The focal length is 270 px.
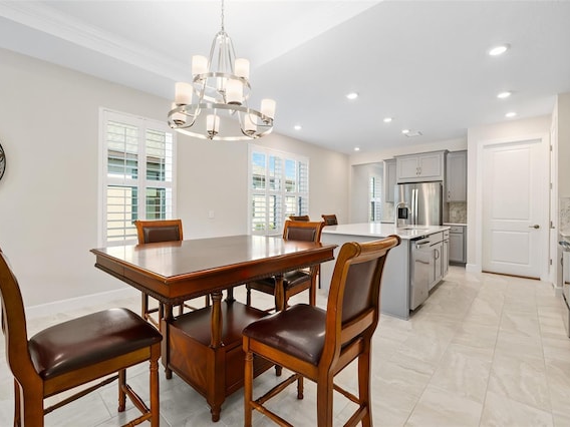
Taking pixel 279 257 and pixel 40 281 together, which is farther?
pixel 40 281

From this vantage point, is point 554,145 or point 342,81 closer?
point 342,81

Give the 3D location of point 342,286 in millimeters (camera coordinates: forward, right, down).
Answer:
(1047, 214, 274)

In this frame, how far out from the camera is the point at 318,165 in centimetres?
673

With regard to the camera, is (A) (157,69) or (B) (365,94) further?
(B) (365,94)

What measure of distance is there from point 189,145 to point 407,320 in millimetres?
3599

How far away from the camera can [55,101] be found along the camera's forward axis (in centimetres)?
283

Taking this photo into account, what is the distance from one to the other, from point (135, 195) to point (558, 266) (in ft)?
18.4

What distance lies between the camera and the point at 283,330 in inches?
48.8

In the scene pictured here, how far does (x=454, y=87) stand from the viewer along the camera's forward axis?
3.58 meters

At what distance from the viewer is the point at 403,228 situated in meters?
3.90

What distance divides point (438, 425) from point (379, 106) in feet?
12.7

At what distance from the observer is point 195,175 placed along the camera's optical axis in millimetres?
4089

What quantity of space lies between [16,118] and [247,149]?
10.0 feet

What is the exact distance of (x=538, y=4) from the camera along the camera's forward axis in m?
2.18

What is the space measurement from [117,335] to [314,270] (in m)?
1.57

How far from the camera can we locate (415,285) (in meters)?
3.07

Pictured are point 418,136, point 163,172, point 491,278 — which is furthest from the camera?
point 418,136

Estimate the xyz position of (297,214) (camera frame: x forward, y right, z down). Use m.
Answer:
(6.21, 0.27, 0.01)

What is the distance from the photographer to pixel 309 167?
21.1 ft

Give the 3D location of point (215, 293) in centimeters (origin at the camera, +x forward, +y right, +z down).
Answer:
(143, -37, 42)

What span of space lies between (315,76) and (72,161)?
115 inches

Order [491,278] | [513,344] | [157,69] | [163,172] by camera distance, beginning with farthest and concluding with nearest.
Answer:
[491,278] → [163,172] → [157,69] → [513,344]
